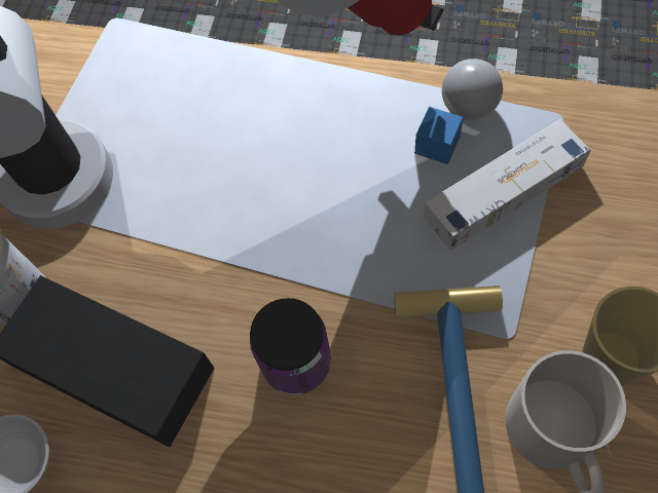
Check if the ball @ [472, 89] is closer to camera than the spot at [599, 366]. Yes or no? No.
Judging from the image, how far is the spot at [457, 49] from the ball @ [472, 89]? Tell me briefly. About 114.4 centimetres.
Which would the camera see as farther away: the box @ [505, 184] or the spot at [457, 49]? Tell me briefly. That would be the spot at [457, 49].
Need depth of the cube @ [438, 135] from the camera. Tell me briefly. Its depth is about 83.8 centimetres.
